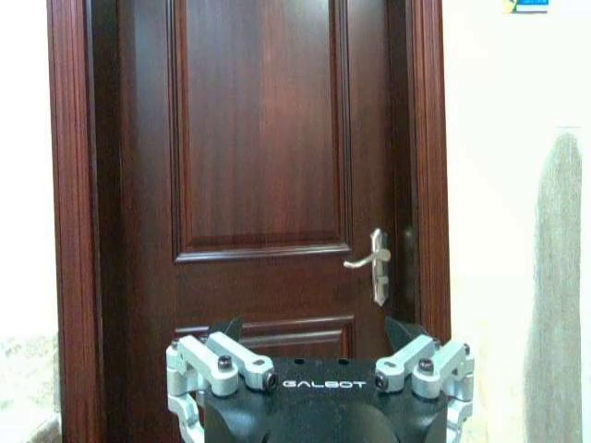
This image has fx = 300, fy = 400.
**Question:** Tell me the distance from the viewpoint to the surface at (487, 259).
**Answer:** 69.5 centimetres from the camera.

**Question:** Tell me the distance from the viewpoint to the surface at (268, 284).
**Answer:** 74.9 centimetres from the camera.

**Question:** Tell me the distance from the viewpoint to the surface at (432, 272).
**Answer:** 66.7 centimetres from the camera.

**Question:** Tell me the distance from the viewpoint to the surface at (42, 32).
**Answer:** 62.4 centimetres from the camera.

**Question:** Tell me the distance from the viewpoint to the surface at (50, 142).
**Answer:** 61.5 centimetres from the camera.

